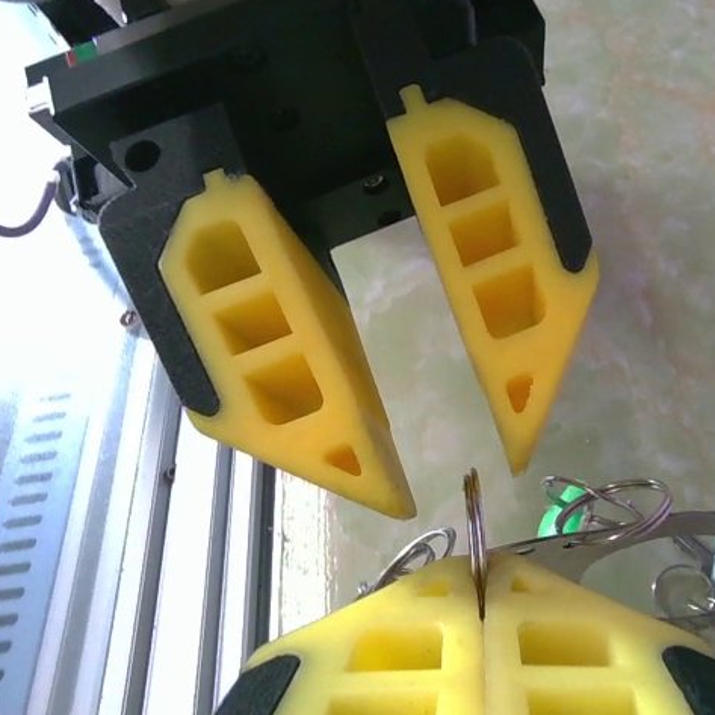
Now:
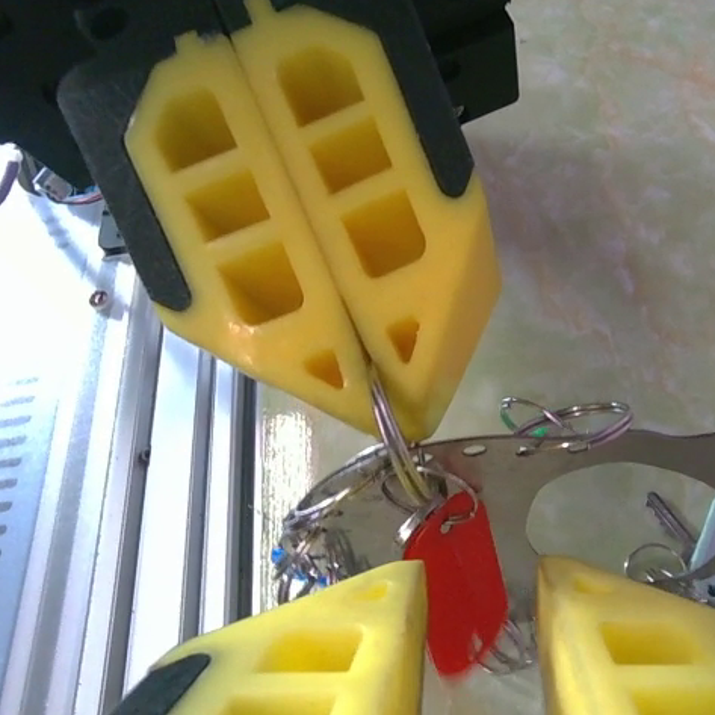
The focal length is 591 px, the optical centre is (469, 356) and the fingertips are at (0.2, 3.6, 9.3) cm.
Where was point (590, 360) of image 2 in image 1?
[607, 391]
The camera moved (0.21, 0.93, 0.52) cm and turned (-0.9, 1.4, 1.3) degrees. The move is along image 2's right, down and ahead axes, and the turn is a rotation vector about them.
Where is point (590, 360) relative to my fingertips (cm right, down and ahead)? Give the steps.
Same point in image 1: (607, 391)
Lens distortion: small
With the camera's turn undone = (607, 391) rotated by (0.9, -1.4, -1.3) degrees = (592, 379)
Shift in y = 379 - 360 = 19 px
Pixels from centre = 379 - 356 = 23 px
Depth = (focal length * move down - pixels from centre * move ahead) / shift = (591 * 0.93 - 23 * 0.52) / 19 = (549.63 - 11.96) / 19 = 537.67 / 19 = 28.3 cm
Right of the camera = (x - centre x) * depth / focal length = (590 - 469) * 28.3 / 591 = 5.8 cm
Down from the camera = (y - centre y) * depth / focal length = (360 - 356) * 28.3 / 591 = 0.2 cm
Offset = (right, down, depth) - fingertips = (5.8, 0.2, 28.3) - (0.2, 3.6, 9.3) = (5.6, -3.4, 19.0) cm
If I closed now, would that point be between the fingertips? no
